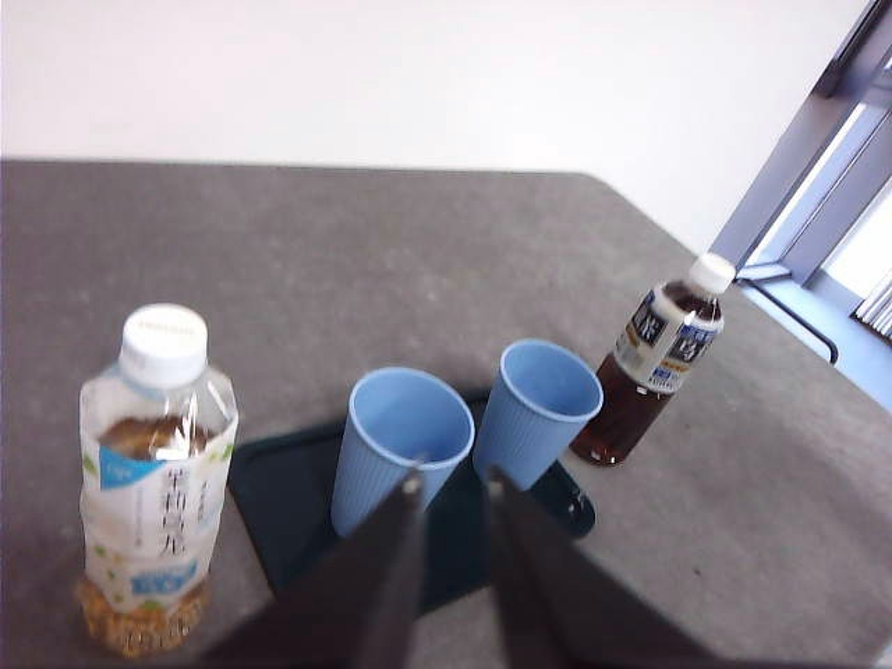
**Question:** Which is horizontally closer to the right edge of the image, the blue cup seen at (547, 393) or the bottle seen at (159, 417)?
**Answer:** the blue cup

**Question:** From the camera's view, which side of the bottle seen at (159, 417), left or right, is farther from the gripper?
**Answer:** left

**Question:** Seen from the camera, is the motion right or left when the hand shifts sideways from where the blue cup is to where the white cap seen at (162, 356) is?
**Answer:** left

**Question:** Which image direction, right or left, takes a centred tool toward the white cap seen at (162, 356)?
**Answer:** left

